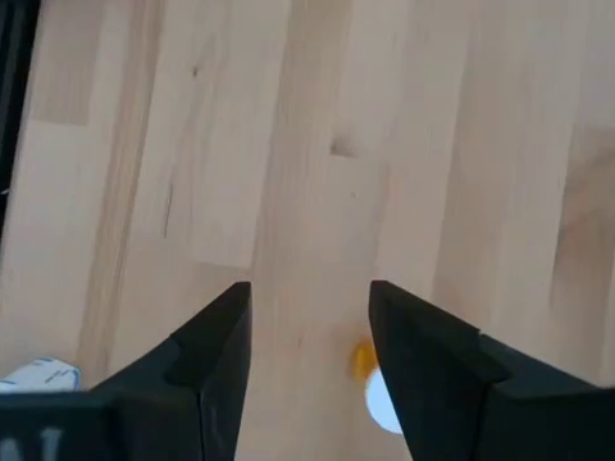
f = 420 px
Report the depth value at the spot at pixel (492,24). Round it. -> Close to 33 cm.
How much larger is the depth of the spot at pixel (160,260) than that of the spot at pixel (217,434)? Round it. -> Just about 24 cm.
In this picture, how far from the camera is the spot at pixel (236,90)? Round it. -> Looks like 31 cm.
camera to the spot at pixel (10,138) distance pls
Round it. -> Close to 30 cm.
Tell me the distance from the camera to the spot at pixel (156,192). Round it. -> Its depth is about 31 cm.
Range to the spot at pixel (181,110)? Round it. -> The spot at pixel (181,110) sits about 31 cm away.
